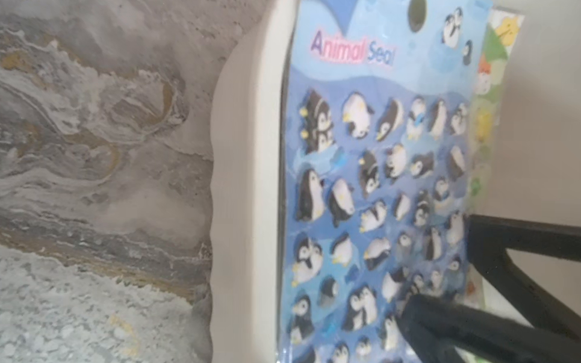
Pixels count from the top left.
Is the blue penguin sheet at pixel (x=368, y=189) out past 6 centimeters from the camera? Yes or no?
Yes
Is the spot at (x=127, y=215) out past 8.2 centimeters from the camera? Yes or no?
Yes
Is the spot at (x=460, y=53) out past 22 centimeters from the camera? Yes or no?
No
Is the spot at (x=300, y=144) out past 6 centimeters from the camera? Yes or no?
Yes
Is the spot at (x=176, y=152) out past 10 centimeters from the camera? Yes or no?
Yes
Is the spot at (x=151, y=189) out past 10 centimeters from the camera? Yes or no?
Yes
